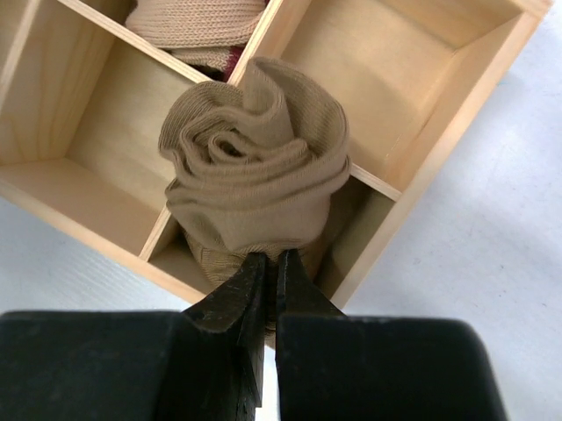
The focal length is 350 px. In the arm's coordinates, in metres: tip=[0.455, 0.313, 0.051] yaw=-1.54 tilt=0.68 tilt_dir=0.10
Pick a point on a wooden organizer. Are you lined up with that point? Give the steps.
Wooden organizer: at (413, 67)
Spot straight below the gripper: (283, 230)
Gap right in the image ≈ 0.063 m
Gap up in the image ≈ 0.081 m
Image right, in the arm's axes = (cos(yaw), sin(yaw)) = (cos(-1.54), sin(-1.54)) = (0.031, -1.000)
Image up, in the arm's axes = (-sin(yaw), cos(yaw)) = (1.000, 0.031)
Move = gap right · image right + gap up · image up = 0.063 · (0.031, -1.000) + 0.081 · (1.000, 0.031) = (0.083, -0.060) m
Target = tip + move = (0.455, 0.313) + (0.083, -0.060) = (0.538, 0.253) m
Distance to move = √(0.083² + (-0.060)²) = 0.102 m
Lined up (within 0.02 m)? 0.102 ≥ 0.02, so no
